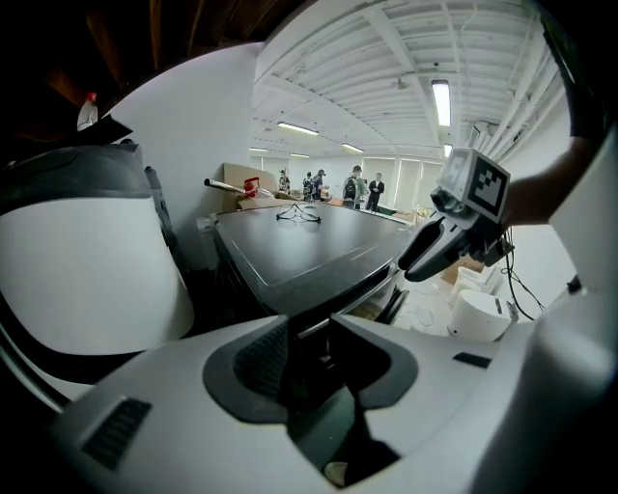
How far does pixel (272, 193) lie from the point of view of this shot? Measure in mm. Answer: 1438
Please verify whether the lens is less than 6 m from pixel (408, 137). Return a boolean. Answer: True
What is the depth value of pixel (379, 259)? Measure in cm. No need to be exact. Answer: 25
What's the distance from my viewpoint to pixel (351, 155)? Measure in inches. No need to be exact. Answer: 206
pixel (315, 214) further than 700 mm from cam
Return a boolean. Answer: False
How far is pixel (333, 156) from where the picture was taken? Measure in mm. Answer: 5489
